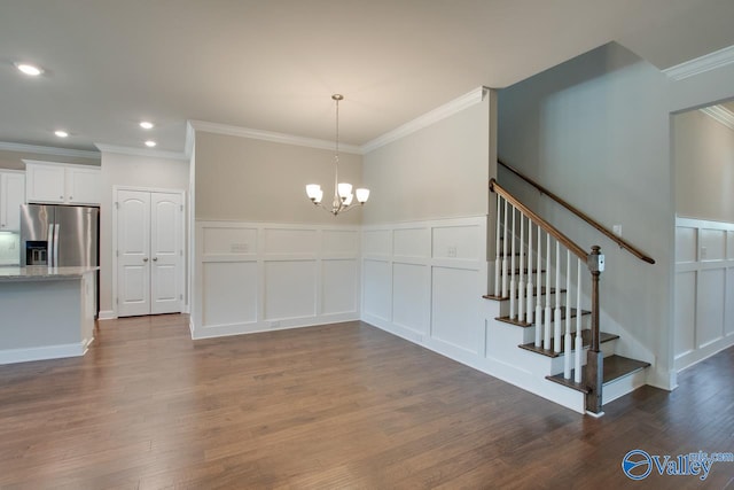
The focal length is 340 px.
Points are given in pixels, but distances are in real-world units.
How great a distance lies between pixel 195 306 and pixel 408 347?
2806mm

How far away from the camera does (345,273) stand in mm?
5426

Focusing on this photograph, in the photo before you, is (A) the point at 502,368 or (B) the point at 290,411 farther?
(A) the point at 502,368

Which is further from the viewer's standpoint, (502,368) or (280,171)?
(280,171)

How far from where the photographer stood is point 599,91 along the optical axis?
11.3 ft

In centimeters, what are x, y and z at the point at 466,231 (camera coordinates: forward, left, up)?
(364, -108, 15)

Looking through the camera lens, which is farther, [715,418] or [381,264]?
[381,264]

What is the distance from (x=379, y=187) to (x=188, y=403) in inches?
143

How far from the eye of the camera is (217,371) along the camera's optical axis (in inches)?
132

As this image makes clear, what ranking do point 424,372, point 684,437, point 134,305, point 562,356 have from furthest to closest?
point 134,305
point 424,372
point 562,356
point 684,437

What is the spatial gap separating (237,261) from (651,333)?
15.4 feet

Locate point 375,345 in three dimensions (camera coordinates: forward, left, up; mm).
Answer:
(4184, -107, -1258)

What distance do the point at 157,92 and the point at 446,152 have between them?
3173 millimetres

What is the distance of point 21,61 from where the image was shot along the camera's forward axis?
2.89 m

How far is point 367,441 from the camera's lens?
2.20m

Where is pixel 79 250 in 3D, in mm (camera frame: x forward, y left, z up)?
(5273, 4515, -90)

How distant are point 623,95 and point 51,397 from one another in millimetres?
5777

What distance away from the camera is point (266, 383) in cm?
307

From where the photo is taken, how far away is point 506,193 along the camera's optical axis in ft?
10.6

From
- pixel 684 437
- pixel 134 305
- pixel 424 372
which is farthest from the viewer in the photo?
pixel 134 305

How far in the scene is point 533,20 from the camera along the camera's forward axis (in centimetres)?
230

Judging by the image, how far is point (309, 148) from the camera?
16.8 feet

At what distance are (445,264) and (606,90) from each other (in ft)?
7.87
